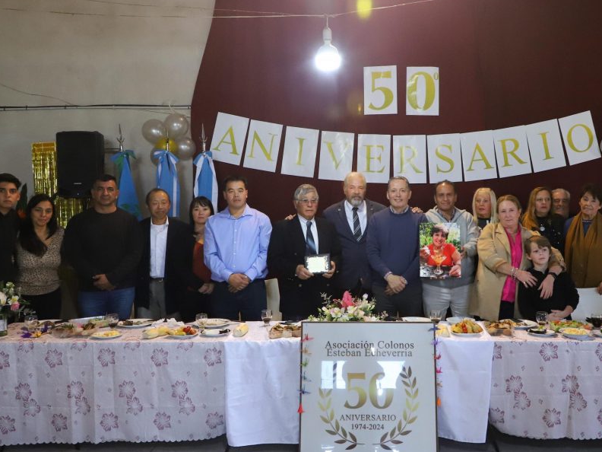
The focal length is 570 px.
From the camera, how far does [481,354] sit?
3243 mm

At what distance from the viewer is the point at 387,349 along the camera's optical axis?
3187mm

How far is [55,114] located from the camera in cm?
636

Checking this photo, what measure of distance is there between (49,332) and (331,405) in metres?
1.83

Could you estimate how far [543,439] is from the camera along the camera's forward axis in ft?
11.1

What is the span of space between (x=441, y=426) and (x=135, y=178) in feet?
13.8

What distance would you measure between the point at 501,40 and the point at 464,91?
651mm

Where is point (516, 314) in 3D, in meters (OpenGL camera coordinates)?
(1.67, -0.69, -4.32)

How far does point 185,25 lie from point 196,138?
1.22 meters

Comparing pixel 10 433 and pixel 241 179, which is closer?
pixel 10 433

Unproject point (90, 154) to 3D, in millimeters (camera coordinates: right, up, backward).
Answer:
(-1978, 673, -5638)

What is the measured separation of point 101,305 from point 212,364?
5.03ft

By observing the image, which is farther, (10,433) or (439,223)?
(439,223)

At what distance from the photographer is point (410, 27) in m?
5.83

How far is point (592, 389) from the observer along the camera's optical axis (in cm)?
319

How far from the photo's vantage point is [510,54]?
18.7 ft

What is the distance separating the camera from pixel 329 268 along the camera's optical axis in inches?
168

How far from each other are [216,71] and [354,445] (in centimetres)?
423

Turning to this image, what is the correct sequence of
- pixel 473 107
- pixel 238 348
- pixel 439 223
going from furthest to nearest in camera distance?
pixel 473 107 → pixel 439 223 → pixel 238 348

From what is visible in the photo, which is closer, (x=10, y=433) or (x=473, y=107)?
(x=10, y=433)

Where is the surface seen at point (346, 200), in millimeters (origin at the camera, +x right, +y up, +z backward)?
(380, 212, -4756)

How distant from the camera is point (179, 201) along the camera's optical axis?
592cm

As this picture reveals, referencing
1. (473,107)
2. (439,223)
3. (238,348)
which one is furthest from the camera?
(473,107)
